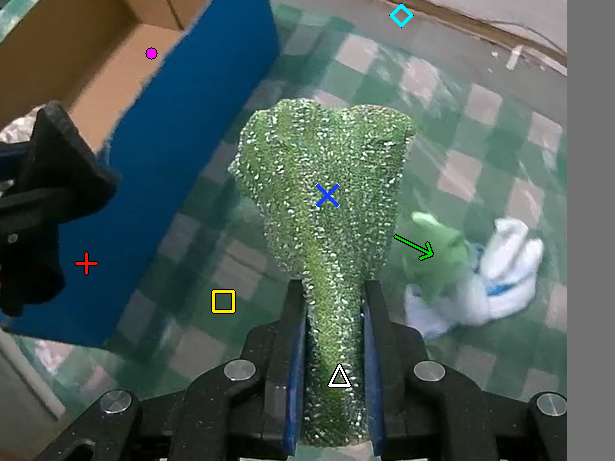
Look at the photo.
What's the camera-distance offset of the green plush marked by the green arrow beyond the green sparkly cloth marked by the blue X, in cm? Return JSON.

{"value_cm": 9.8}

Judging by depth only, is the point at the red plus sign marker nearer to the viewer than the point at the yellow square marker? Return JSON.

{"value": true}

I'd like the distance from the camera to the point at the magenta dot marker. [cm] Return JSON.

{"value_cm": 38.4}

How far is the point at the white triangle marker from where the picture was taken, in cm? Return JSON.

{"value_cm": 9.9}

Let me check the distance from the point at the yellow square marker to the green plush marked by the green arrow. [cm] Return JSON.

{"value_cm": 14.3}

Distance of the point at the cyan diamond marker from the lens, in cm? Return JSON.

{"value_cm": 79.9}

